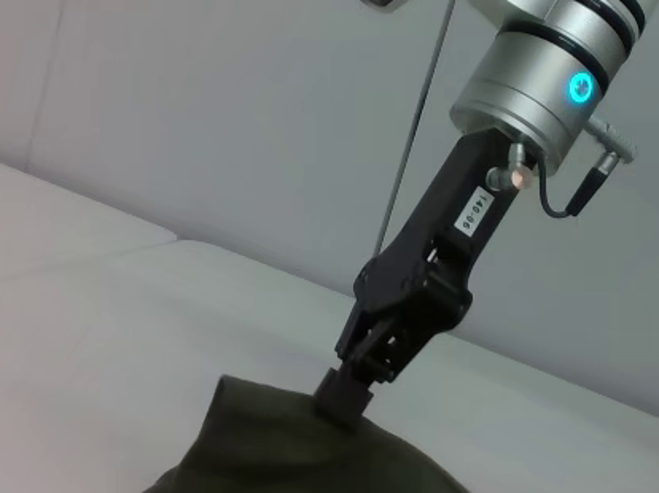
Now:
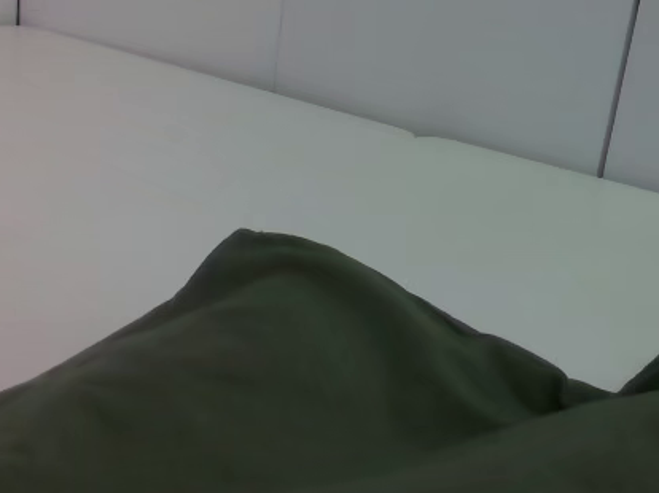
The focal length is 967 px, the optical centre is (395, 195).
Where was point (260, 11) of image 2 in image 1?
[19, 83]
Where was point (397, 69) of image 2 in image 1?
[165, 164]
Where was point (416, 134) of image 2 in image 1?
[179, 234]
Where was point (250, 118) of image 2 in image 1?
out of view
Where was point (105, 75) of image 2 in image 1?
out of view
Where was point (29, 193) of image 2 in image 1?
out of view
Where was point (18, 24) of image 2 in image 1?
out of view
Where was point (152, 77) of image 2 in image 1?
out of view
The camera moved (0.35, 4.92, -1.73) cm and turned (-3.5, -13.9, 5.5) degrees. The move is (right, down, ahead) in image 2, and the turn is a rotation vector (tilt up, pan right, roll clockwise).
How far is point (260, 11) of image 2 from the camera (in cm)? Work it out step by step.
Match in image 1: (19, 83)
Lens distortion: small
Corrected for the turn = (19, 83) rotated by (3.5, 13.9, -5.5) degrees = (257, 55)
Shift in y = 55 - 11 = 44 px
Pixels from centre = 55 - 195 = -140 px
Depth = (focal length * move down - pixels from centre * move ahead) / shift = (967 * 4.92 - (-140) * (-1.73)) / 44 = (4757.64 - 242.2) / 44 = 4515.44 / 44 = 102.6 cm
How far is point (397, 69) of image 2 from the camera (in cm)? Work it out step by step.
Match in image 1: (165, 164)
Lens distortion: small
Corrected for the turn = (165, 164) rotated by (3.5, 13.9, -5.5) degrees = (399, 117)
Shift in y = 117 - 69 = 48 px
Pixels from centre = 117 - 195 = -78 px
Depth = (focal length * move down - pixels from centre * move ahead) / shift = (967 * 4.92 - (-78) * (-1.73)) / 48 = (4757.64 - 134.94) / 48 = 4622.7 / 48 = 96.3 cm
